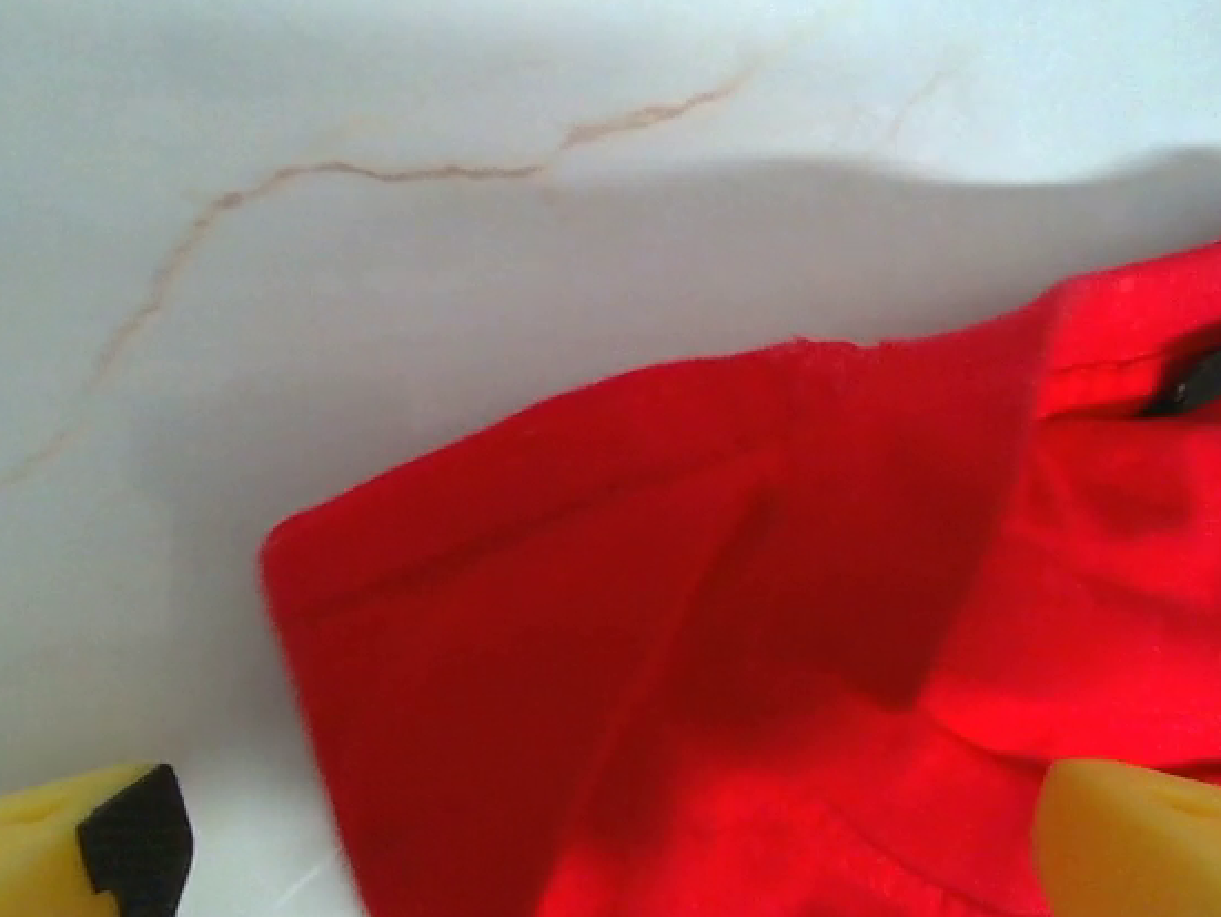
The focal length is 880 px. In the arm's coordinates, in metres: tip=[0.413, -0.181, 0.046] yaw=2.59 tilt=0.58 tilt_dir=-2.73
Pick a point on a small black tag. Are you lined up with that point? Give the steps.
Small black tag: at (1202, 369)
Spot straight below the gripper: (566, 768)
Gap right in the image ≈ 0.102 m
Gap up in the image ≈ 0.052 m
Image right, in the arm's axes = (cos(yaw), sin(yaw)) = (cos(2.59), sin(2.59)) = (-0.852, 0.524)
Image up, in the arm's axes = (-sin(yaw), cos(yaw)) = (-0.524, -0.852)
Move = gap right × image right + gap up × image up = 0.102 × (-0.852, 0.524) + 0.052 × (-0.524, -0.852) = (-0.114, 0.009) m
Target = tip + move = (0.413, -0.181) + (-0.114, 0.009) = (0.299, -0.172) m
Distance to move = √((-0.114)² + 0.009²) = 0.114 m
Lined up (within 0.02 m)? 0.114 ≥ 0.02, so no
